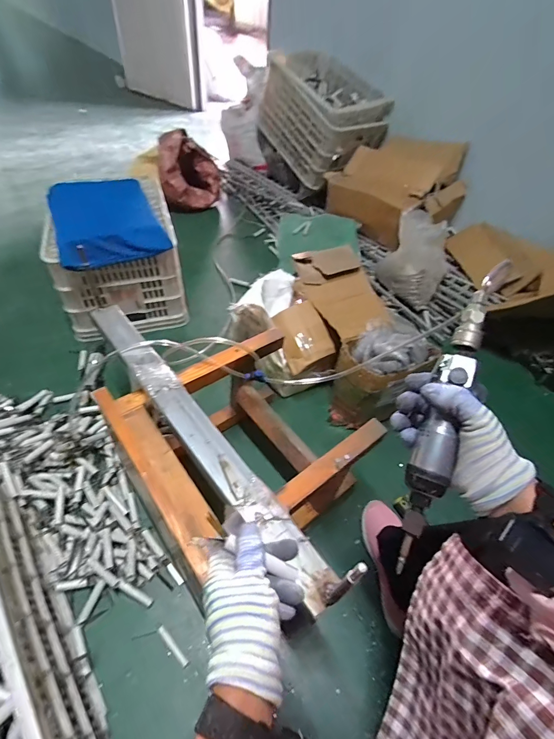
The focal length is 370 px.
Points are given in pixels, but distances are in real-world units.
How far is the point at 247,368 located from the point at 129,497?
0.385 meters

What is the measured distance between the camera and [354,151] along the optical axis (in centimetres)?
155.9

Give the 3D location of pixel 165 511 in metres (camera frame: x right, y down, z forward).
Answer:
(-0.159, 0.203, 0.525)

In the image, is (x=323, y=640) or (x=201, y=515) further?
(x=323, y=640)

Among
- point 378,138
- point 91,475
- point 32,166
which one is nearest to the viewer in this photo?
point 91,475

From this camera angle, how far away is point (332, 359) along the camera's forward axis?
1.009m

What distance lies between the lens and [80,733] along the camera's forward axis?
1.659 ft

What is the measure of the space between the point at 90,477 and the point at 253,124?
1868 millimetres

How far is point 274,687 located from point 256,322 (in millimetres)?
884

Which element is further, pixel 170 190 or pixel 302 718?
pixel 170 190

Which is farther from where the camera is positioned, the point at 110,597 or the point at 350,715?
the point at 110,597

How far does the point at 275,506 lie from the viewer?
0.536 metres

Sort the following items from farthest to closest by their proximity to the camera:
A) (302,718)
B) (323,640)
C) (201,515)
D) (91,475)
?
(91,475) → (323,640) → (302,718) → (201,515)

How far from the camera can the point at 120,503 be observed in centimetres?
78.9

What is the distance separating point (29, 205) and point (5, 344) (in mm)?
998

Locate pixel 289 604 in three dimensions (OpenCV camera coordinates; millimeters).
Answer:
(12, 217, 338)

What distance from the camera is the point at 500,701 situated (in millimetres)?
332

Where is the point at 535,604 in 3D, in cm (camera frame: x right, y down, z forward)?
(21.2, 19.2, 30.0)

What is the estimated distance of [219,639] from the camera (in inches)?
11.51

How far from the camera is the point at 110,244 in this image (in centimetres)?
97.8

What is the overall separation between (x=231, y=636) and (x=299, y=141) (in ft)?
5.994

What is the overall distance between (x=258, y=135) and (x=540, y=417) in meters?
1.796

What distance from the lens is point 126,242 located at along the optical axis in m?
0.979
